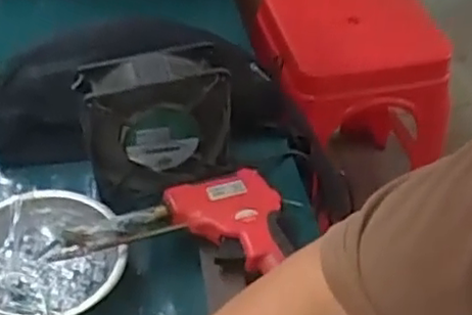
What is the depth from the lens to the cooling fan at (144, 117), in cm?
58.3
